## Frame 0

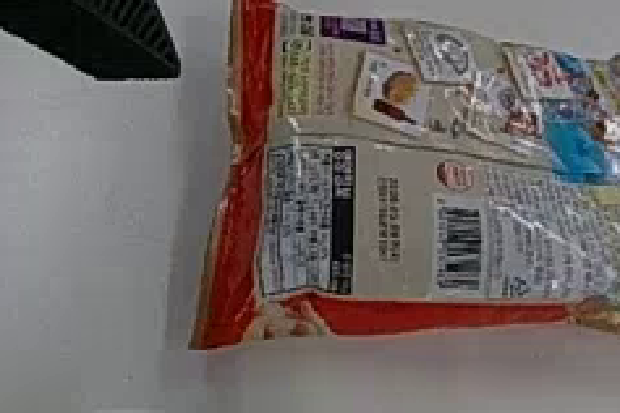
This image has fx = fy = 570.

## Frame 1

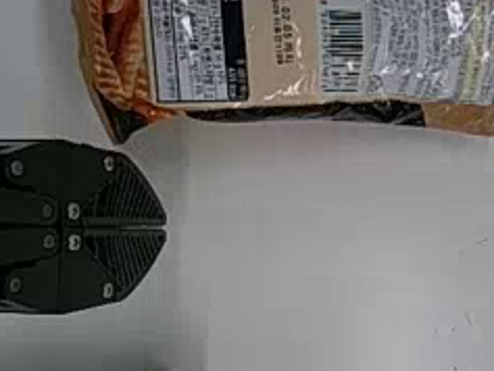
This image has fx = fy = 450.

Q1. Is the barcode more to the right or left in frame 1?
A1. right

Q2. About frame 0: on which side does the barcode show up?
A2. right

